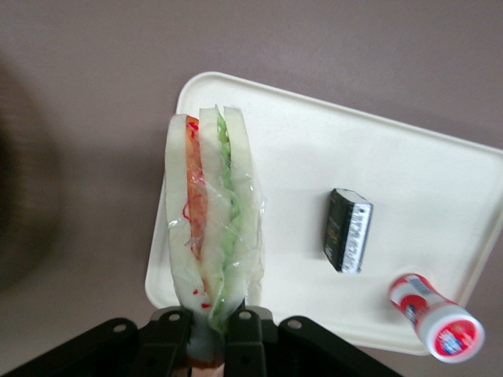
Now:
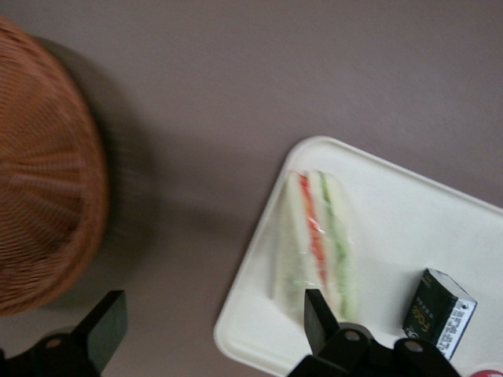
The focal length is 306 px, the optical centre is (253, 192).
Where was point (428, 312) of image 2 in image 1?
[336, 225]
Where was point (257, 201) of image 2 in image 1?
[159, 149]
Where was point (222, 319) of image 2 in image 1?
[149, 274]
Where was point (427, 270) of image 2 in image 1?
[334, 190]
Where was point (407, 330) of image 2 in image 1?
[326, 249]
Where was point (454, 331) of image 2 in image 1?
[358, 236]
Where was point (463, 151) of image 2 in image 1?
[344, 69]
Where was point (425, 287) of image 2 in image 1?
[333, 205]
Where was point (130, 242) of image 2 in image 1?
[37, 214]
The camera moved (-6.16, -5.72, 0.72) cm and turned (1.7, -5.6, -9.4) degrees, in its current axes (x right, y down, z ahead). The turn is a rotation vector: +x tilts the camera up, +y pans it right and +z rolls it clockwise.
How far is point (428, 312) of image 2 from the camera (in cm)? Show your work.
In image 1: (336, 225)
Lens distortion: small
With the camera's turn undone = (336, 225) rotated by (-1.7, 5.6, 9.4) degrees = (362, 251)
Parallax in x = 362 - 428 = -66 px
Pixels from centre = 362 - 253 = 109 px
Depth = (focal length * move right - pixels from centre * move ahead) / parallax = (306 * (-6.16) - 109 * 0.72) / (-66) = (-1884.96 - 78.48) / (-66) = -1963.44 / (-66) = 29.7 cm
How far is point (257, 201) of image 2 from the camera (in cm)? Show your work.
In image 1: (159, 149)
Lens distortion: small
With the camera's turn undone = (159, 149) rotated by (-1.7, 5.6, 9.4) degrees = (198, 147)
Parallax in x = 198 - 257 = -59 px
Pixels from centre = 198 - 253 = -55 px
Depth = (focal length * move right - pixels from centre * move ahead) / parallax = (306 * (-6.16) - (-55) * 0.72) / (-59) = (-1884.96 - (-39.6)) / (-59) = -1845.36 / (-59) = 31.3 cm
